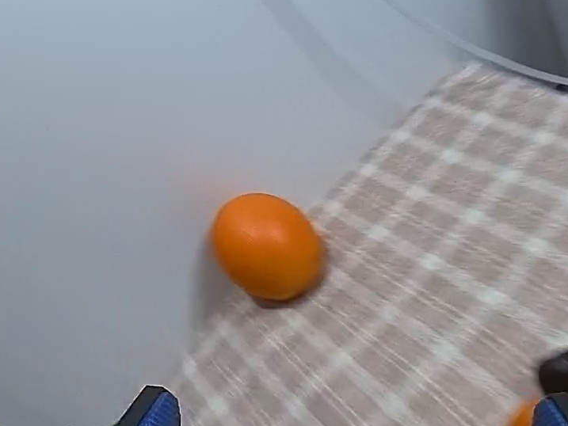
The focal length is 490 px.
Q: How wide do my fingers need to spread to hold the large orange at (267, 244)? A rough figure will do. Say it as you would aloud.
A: six centimetres
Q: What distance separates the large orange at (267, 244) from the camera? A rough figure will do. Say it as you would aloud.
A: thirty centimetres
